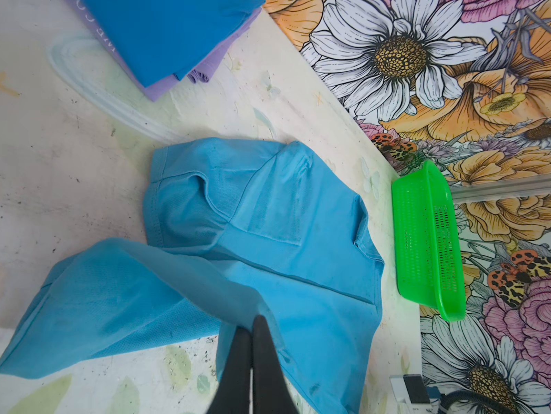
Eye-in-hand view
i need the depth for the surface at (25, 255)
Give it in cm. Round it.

approximately 15 centimetres

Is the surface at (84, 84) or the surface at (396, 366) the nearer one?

the surface at (84, 84)

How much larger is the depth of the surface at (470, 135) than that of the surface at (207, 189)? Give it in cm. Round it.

approximately 39 centimetres

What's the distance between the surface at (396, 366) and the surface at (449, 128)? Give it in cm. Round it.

approximately 55 centimetres

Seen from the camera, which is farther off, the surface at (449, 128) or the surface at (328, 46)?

the surface at (449, 128)

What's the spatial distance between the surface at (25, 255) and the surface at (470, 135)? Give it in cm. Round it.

approximately 85 centimetres

